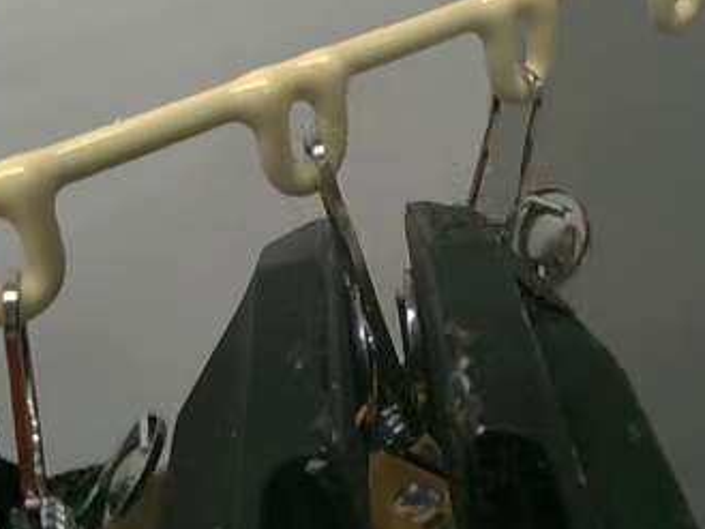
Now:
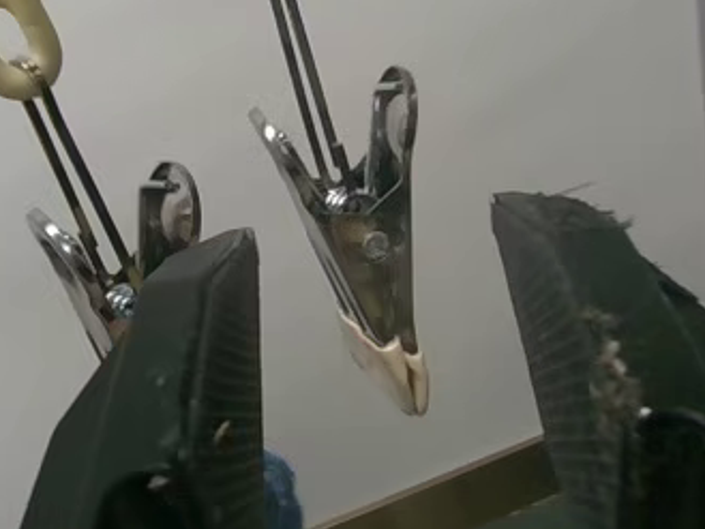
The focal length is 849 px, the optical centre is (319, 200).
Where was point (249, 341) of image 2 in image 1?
on the gripper
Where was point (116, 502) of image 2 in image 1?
on the gripper
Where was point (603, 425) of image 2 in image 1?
on the gripper
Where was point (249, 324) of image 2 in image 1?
on the gripper
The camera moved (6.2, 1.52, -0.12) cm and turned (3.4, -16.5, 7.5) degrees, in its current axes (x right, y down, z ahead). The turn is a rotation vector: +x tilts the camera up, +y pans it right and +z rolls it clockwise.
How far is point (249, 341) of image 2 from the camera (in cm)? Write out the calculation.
Same point in image 1: it moves with the camera, so can't triangulate
Depth by eye ≈ 8.9 cm
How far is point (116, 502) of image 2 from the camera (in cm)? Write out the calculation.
Same point in image 1: it moves with the camera, so can't triangulate
Depth by eye ≈ 6.5 cm
